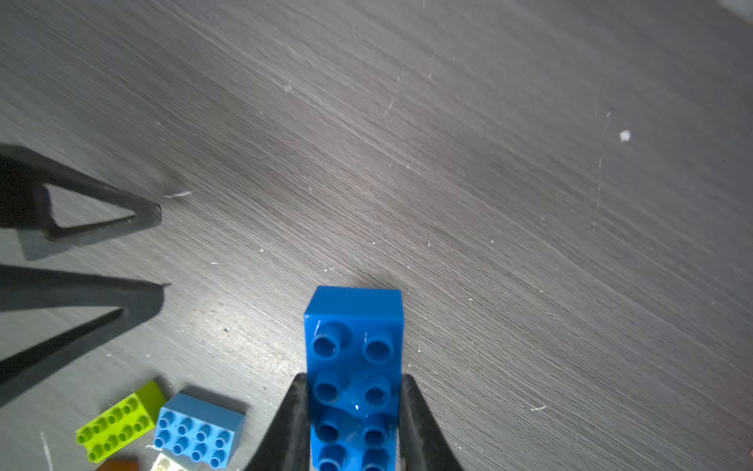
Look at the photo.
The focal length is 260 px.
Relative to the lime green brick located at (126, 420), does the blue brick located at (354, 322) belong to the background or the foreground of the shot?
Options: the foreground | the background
the foreground

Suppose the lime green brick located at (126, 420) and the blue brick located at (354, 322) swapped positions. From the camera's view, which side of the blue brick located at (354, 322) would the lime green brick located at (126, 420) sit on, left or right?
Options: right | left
right

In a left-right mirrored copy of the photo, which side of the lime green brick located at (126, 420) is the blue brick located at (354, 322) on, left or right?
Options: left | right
left

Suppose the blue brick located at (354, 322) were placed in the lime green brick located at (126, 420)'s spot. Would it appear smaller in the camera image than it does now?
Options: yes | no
yes

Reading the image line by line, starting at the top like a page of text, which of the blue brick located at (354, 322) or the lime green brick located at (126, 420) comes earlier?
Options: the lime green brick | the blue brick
the blue brick

